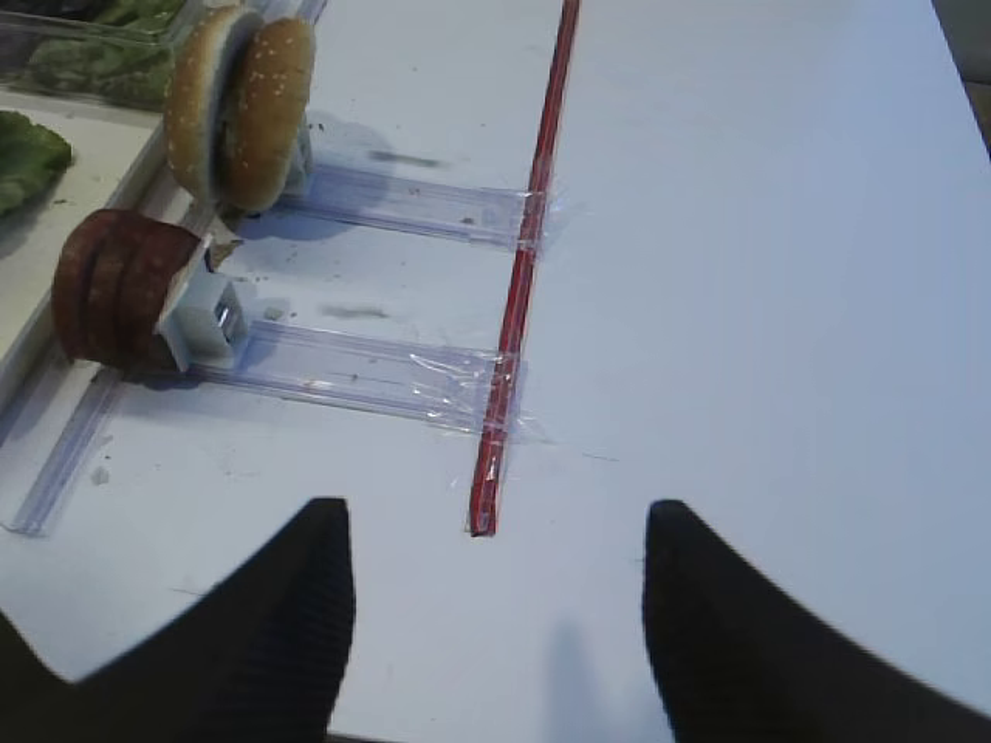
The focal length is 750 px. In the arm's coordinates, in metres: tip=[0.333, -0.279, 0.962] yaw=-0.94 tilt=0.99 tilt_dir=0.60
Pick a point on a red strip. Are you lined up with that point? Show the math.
Red strip: pixel (483, 514)
Going straight down, the gripper lands at: (472, 731)
Offset right in the picture ~ 0.004 m
Offset up in the picture ~ 0.078 m
Picture right, in the arm's axes = (cos(yaw), sin(yaw)) = (cos(-0.94), sin(-0.94)) = (0.590, -0.808)
Picture up, in the arm's axes = (-sin(yaw), cos(yaw)) = (0.808, 0.590)
Move = offset right * picture right + offset up * picture up = 0.004 * (0.590, -0.808) + 0.078 * (0.808, 0.590) = (0.065, 0.043) m
New position = tip + move = (0.333, -0.279) + (0.065, 0.043) = (0.398, -0.236) m
Distance to move = sqrt(0.065**2 + 0.043**2) = 0.078 m
Lined up (within 0.02 m)? 0.078 >= 0.02, so no
